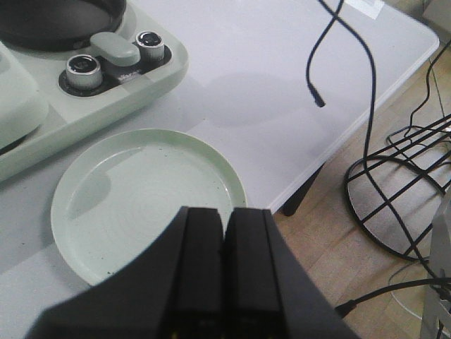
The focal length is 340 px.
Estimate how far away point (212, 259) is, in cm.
8.7
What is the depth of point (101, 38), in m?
0.357
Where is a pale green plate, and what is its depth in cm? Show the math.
Location: (125, 187)
Endpoints: (52, 232), (223, 157)
Size in pixels = √((223 − 52)² + (232 − 157)²) = 187 px
Physical size ≈ 18.3 cm
Distance = focal length × physical size ÷ size in pixels = 340 × 18.3 ÷ 187 = 33.3 cm
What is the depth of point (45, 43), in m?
0.371
